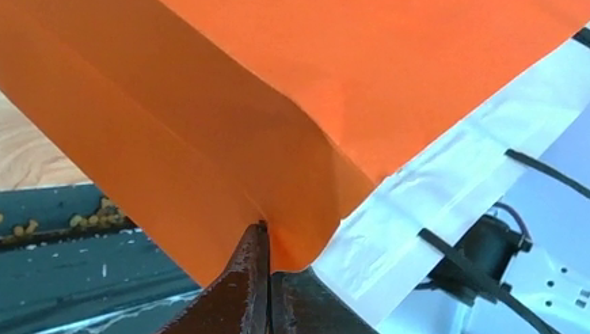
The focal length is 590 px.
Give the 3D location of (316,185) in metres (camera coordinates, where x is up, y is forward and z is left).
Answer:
(-0.003, 0.111, -0.004)

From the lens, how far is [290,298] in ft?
0.31

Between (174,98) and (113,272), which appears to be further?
(113,272)

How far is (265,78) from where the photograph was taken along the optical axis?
4.25 inches

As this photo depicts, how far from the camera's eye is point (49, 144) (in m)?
0.35

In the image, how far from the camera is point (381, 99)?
11.0 centimetres

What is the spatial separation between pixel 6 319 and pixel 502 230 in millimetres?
448

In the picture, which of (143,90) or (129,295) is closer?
(143,90)

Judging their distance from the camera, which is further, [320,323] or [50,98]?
[50,98]

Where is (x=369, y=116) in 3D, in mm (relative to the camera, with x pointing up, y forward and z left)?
(9, 107, -13)

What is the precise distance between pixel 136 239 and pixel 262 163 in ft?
1.05

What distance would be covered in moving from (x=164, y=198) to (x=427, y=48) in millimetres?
87

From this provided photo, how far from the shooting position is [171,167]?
15.5 cm

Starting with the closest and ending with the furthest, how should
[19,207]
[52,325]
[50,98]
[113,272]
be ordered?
[50,98], [19,207], [52,325], [113,272]

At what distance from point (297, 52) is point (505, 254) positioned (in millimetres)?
519

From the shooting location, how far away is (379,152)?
0.10m

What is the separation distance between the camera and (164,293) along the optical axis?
0.45 meters

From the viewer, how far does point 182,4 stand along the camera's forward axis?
0.386ft

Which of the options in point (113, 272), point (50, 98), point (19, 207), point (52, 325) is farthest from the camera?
point (113, 272)

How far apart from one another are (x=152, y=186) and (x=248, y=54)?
74mm

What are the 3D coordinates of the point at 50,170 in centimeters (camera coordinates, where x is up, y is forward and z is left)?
(-0.2, 35.4, 15.0)

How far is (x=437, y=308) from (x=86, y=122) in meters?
0.67

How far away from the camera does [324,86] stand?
110mm
